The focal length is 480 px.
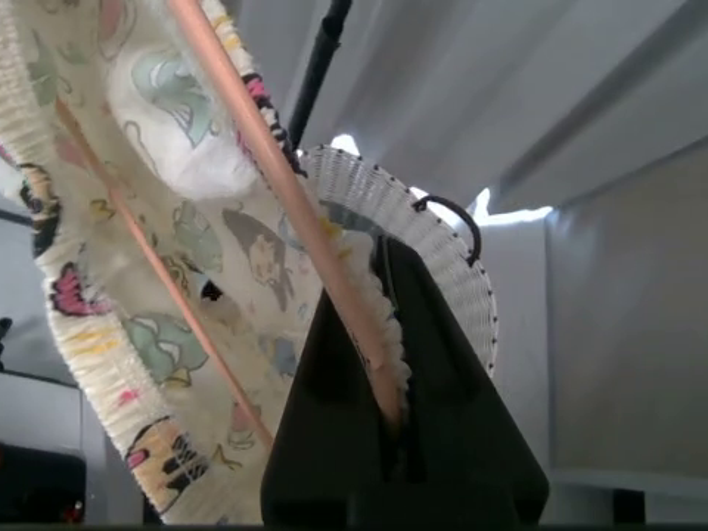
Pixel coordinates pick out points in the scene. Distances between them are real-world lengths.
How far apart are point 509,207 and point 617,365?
495 mm

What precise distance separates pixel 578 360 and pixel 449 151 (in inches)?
26.94

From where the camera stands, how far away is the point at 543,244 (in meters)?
1.54

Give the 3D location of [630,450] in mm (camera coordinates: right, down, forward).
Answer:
(629, 422, 1105)

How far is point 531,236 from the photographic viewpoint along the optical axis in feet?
4.98

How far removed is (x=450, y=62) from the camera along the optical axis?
902mm

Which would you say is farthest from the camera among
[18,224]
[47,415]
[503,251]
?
[503,251]

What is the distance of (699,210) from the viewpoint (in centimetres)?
112.8

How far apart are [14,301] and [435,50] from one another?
3.252 feet

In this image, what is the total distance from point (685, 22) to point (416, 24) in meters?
0.42

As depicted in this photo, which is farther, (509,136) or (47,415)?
(509,136)

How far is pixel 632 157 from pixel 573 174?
0.13m

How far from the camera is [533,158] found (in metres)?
1.14

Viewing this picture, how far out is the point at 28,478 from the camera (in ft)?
2.24

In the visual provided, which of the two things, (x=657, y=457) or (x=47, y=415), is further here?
(x=657, y=457)

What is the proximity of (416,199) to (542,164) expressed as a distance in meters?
0.48

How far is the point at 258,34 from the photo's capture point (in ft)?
3.21

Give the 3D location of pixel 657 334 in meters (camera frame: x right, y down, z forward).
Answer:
(0.705, 0.160, 1.135)

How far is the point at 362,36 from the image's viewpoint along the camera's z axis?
913 mm

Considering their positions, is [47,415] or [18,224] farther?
[18,224]

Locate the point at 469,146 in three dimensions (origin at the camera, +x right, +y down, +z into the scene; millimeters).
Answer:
(258, -267, 1083)

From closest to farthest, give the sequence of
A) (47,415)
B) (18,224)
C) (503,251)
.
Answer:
(47,415) < (18,224) < (503,251)

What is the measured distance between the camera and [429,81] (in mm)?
953
